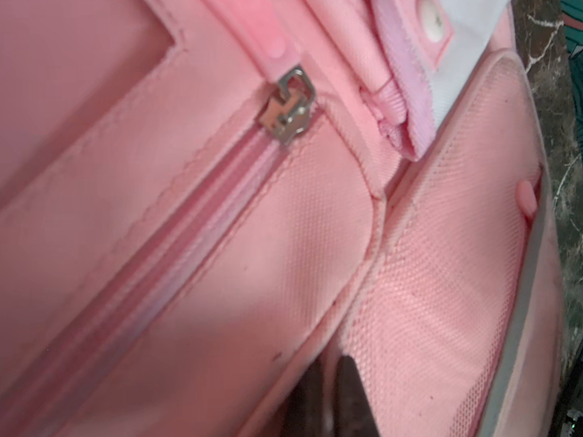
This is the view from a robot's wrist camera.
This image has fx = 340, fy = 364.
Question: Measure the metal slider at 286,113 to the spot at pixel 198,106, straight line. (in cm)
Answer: 2.0cm

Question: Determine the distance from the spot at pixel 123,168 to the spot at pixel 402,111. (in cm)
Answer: 8.0cm

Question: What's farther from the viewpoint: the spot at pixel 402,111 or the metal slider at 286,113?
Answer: The spot at pixel 402,111

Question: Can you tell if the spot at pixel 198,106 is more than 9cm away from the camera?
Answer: No

